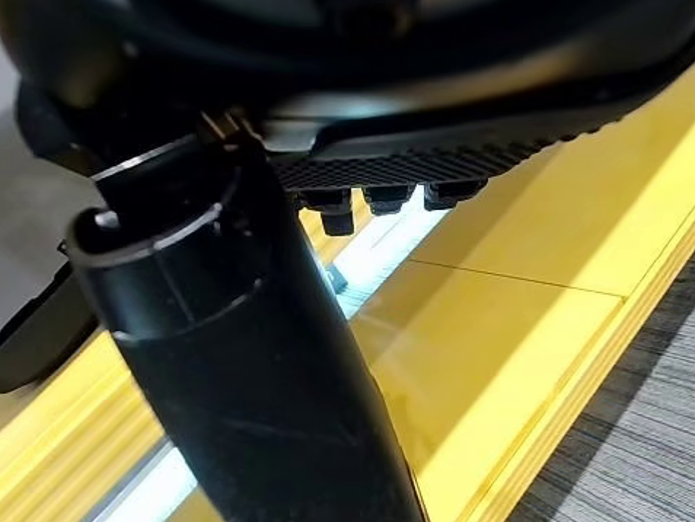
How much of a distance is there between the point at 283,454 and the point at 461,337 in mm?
521

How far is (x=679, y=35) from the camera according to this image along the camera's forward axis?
5.0cm

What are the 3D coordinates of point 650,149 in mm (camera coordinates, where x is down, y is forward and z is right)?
(-148, 617, 405)

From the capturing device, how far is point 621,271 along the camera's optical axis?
489 mm

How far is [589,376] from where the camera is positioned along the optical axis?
1.412 feet

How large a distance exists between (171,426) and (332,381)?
2.4 centimetres

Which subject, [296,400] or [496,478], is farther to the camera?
[496,478]

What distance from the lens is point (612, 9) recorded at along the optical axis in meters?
0.046

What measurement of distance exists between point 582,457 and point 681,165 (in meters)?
0.388

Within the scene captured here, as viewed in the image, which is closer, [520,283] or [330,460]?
[330,460]

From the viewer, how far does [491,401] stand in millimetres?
457

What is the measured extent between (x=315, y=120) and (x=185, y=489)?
849 mm

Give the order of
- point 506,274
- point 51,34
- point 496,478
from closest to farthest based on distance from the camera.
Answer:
point 51,34
point 496,478
point 506,274

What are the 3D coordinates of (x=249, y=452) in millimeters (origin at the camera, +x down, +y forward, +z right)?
(28, 61, -14)

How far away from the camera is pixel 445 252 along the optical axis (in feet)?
2.376

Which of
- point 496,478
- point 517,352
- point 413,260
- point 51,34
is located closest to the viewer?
point 51,34

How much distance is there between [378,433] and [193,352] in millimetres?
33

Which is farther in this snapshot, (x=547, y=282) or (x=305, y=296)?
(x=547, y=282)

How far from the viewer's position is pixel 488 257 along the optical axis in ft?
2.115

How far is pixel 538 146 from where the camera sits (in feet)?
0.211

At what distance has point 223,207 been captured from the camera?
0.053 m

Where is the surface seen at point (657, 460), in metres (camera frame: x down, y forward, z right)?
(0.242, 0.529, 0.376)

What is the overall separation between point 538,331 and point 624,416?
22.8 centimetres
